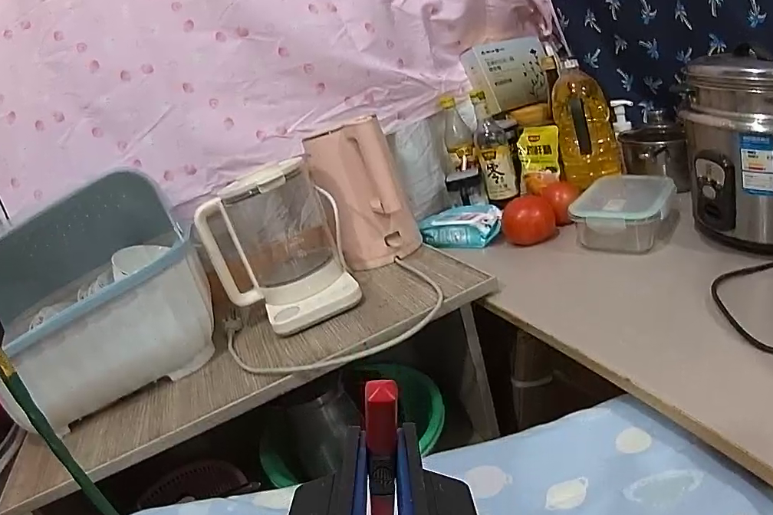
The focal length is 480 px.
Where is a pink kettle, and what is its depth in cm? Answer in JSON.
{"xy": [351, 161], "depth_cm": 70.6}
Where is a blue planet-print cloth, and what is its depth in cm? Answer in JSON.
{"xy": [603, 482], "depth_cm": 37.1}
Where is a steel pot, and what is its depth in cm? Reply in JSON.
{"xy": [654, 150], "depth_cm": 73.5}
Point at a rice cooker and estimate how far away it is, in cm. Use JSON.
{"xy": [756, 112], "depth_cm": 40.7}
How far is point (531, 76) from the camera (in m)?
0.974
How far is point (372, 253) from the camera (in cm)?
78.2
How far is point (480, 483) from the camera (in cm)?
42.3
